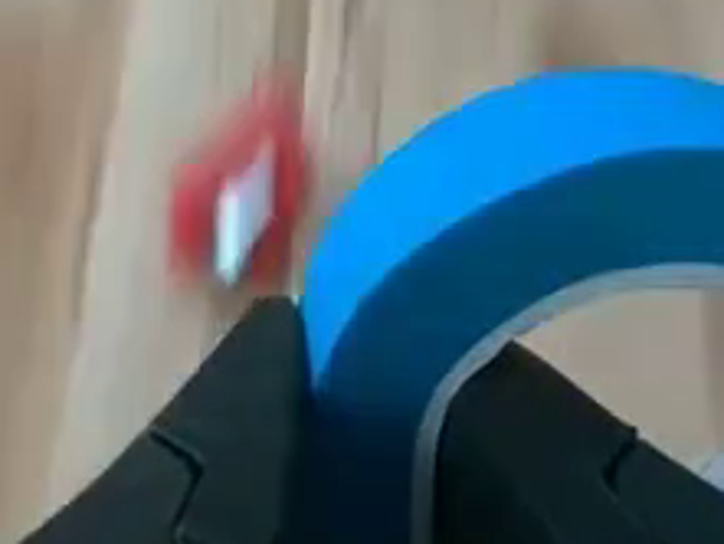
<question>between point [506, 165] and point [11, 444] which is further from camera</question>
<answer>point [11, 444]</answer>
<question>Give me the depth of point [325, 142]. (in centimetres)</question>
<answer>25.1</answer>
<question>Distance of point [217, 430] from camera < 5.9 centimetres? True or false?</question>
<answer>False.</answer>
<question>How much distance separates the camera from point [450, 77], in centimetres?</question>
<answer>26.4</answer>
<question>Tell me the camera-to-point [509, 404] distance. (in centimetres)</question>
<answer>8.4</answer>
